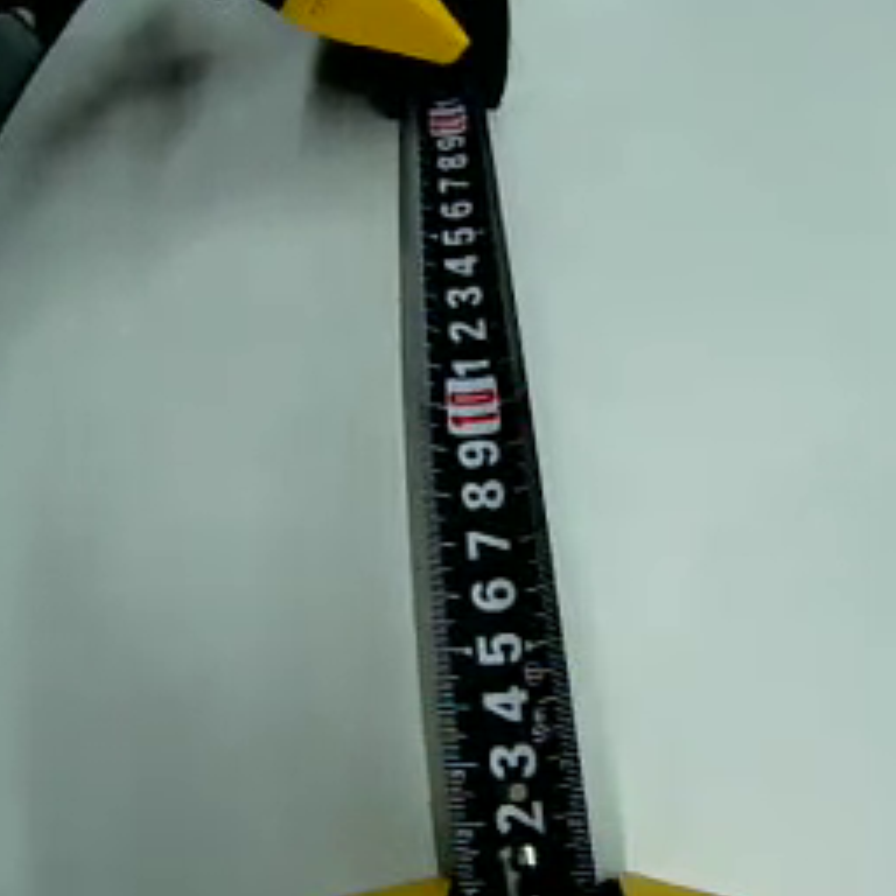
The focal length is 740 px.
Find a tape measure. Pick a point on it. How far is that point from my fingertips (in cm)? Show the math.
Where the fingertips would meet: at (554, 849), depth: about 12.5 cm
Tape measure: at (495, 649), depth: about 11.9 cm
Forward = object depth - fingertip depth = 11.9 - 12.5 = -0.6 cm
Right of the fingertips: about -1.0 cm
Down from the fingertips: about -3.9 cm
Total distance = sqrt(forward^2 + right^2 + down^2) = sqrt((-0.6)^2 + (-1.0)^2 + (-3.9)^2) = 4.1 cm
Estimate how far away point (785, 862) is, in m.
0.127
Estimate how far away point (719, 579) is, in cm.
14.8
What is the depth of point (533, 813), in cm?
10.8
